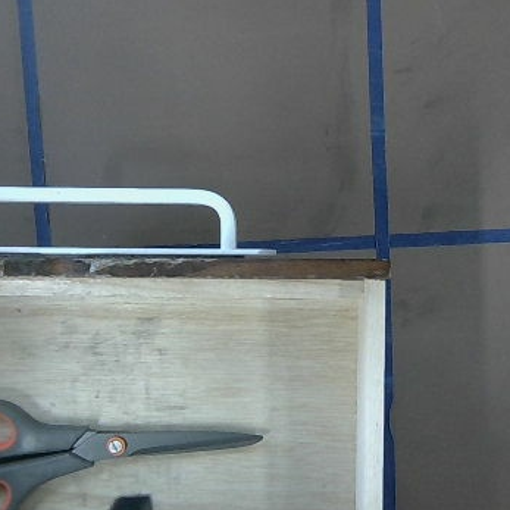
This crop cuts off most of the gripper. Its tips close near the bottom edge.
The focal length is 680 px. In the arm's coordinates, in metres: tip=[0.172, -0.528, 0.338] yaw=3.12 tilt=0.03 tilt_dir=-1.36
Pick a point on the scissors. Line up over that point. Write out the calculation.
Scissors: at (52, 460)
Going straight down, the gripper lands at: (331, 334)
Offset right in the image ≈ -0.157 m
Offset up in the image ≈ -0.065 m
Image right, in the arm's axes = (cos(yaw), sin(yaw)) = (cos(3.12), sin(3.12)) = (-1.000, 0.022)
Image up, in the arm's axes = (-sin(yaw), cos(yaw)) = (-0.022, -1.000)
Move = offset right × image right + offset up × image up = -0.157 × (-1.000, 0.022) + (-0.065) × (-0.022, -1.000) = (0.158, 0.062) m
Goal = tip + move = (0.172, -0.528) + (0.158, 0.062) = (0.330, -0.466) m
Length of the move = √(0.158² + 0.062²) = 0.170 m
Lined up already (within 0.02 m)? 0.170 ≥ 0.02, so no
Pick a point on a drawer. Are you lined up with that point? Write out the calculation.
Drawer: at (125, 268)
Going straight down, the gripper lands at: (331, 334)
Offset right in the image ≈ -0.097 m
Offset up in the image ≈ 0.045 m
Image right, in the arm's axes = (cos(yaw), sin(yaw)) = (cos(3.12), sin(3.12)) = (-1.000, 0.022)
Image up, in the arm's axes = (-sin(yaw), cos(yaw)) = (-0.022, -1.000)
Move = offset right × image right + offset up × image up = -0.097 × (-1.000, 0.022) + 0.045 × (-0.022, -1.000) = (0.096, -0.047) m
Goal = tip + move = (0.172, -0.528) + (0.096, -0.047) = (0.268, -0.575) m
Length of the move = √(0.096² + (-0.047)²) = 0.107 m
Lined up (within 0.02 m)? 0.107 ≥ 0.02, so no
